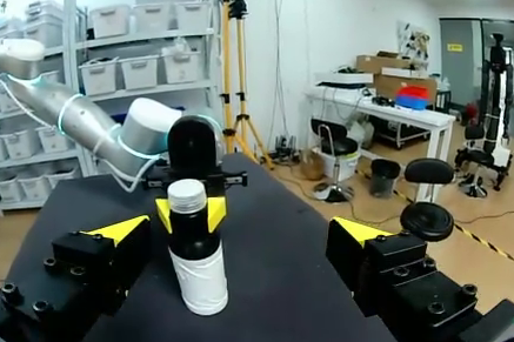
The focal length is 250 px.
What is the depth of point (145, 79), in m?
1.692
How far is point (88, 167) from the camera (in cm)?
158.4
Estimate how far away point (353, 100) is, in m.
2.005
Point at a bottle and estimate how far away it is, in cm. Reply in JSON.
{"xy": [195, 249], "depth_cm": 24.7}
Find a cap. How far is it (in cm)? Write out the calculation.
Pixel: (187, 199)
Edges: (168, 201), (205, 191)
Apparent span = √((205 - 168)² + (201 - 191)²) = 38 px
True span ≈ 4.0 cm
Distance = focal length · true span / apparent span = 250 · 4.0 / 38 = 26.3 cm
